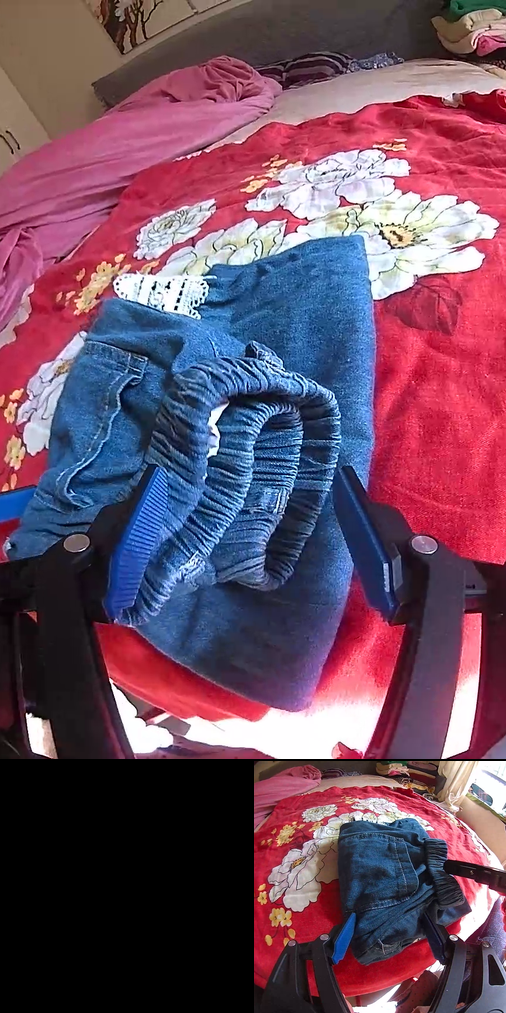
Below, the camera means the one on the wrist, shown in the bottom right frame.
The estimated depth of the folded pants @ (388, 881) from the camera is 12.3 centimeters.
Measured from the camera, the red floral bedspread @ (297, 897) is 13.8 centimeters away.
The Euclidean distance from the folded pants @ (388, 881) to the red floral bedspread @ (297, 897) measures 12.7 centimeters.
